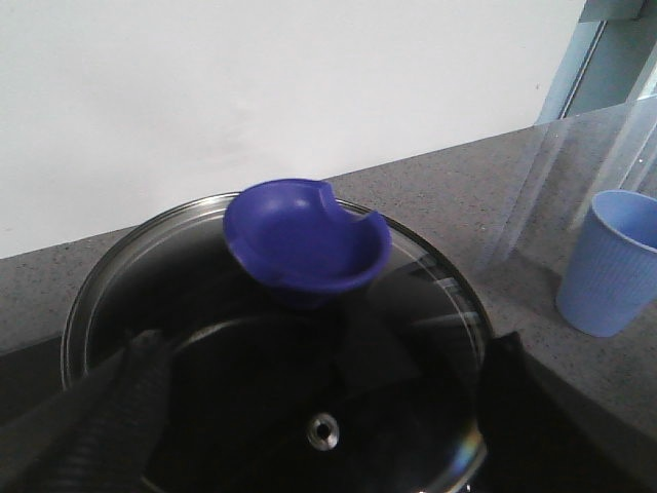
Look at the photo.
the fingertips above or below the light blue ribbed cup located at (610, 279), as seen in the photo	below
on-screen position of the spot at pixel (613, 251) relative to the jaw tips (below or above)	above
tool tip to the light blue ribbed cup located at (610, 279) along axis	23.7 cm
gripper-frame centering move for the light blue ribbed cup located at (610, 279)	21.0 cm to the right, 9.6 cm down
